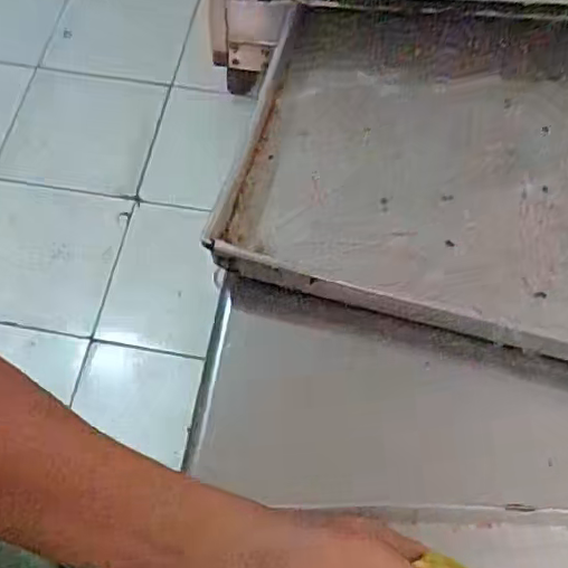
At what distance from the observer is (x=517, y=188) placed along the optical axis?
0.559m

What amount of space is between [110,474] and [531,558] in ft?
0.912

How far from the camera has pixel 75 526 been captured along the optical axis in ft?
0.942

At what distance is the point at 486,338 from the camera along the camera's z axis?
1.561 ft

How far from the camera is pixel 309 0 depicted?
60.7 centimetres

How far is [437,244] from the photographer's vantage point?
53.2cm

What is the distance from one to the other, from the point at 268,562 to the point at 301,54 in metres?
0.479

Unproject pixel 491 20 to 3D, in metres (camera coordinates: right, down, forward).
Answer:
(0.185, -0.234, 0.614)

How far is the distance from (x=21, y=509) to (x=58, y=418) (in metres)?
0.050

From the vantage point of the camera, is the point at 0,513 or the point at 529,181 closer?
the point at 0,513

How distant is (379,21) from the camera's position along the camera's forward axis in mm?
617

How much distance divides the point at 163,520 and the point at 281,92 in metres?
0.440

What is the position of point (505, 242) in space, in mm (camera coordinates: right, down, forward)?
(176, -31, 531)

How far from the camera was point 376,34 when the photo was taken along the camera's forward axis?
2.032 ft

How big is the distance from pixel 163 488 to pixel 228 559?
48 mm

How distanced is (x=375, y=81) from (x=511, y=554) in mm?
433

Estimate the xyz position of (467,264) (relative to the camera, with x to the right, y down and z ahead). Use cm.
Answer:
(14.4, -1.3, 52.0)

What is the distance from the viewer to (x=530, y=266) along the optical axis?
518 millimetres

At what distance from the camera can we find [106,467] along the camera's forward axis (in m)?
0.306
